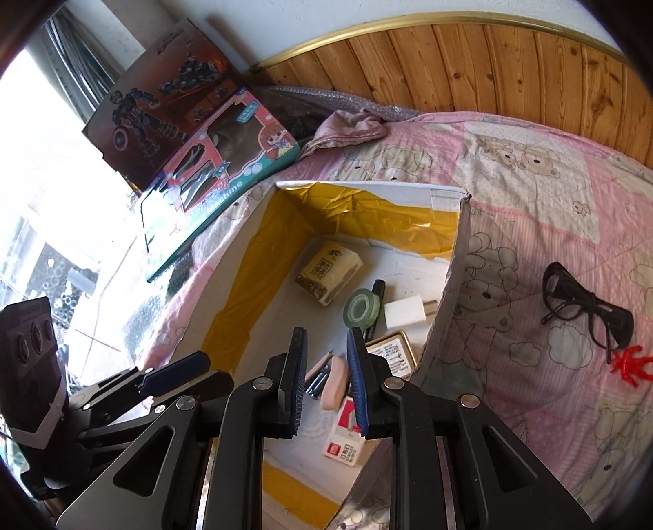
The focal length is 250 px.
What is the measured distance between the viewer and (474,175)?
312mm

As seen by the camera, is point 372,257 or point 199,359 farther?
point 372,257

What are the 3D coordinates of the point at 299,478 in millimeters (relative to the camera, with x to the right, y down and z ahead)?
(-26, 232, 210)

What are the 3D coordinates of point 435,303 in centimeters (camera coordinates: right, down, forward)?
(12.0, 3.5, 25.0)

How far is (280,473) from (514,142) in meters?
0.595

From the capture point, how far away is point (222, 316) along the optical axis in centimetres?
27.9

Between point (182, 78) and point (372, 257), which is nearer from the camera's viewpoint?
point (372, 257)

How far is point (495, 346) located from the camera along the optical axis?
8.06 inches

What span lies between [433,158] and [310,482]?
49.8 cm

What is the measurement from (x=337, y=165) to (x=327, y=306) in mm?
294

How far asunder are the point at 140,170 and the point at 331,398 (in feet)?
2.495

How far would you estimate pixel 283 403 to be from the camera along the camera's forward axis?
0.238 ft

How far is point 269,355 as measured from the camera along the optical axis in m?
0.319

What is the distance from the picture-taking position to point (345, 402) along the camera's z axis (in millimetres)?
232

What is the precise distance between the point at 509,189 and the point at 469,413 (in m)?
0.351

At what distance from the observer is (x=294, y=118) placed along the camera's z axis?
554 millimetres

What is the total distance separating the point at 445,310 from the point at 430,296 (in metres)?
0.116

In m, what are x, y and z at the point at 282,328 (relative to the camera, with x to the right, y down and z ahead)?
(-0.054, 0.078, 0.331)

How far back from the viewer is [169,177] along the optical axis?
56.1cm

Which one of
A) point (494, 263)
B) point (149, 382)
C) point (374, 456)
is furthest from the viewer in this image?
point (494, 263)

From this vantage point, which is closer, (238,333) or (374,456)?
(374,456)

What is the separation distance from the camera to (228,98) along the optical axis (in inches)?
20.56

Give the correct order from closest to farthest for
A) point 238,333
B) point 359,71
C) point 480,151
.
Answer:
1. point 238,333
2. point 480,151
3. point 359,71
